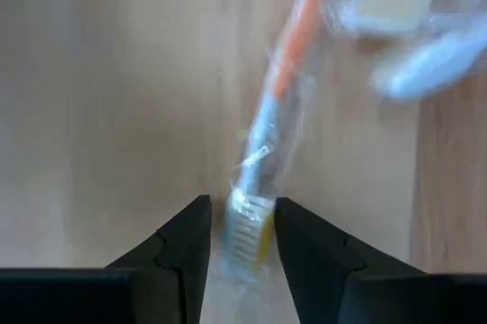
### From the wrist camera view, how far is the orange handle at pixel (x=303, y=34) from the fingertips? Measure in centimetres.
7.3 cm

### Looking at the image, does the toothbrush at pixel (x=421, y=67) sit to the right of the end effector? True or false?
true

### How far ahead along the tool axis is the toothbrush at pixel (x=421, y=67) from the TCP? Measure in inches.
0.5 in

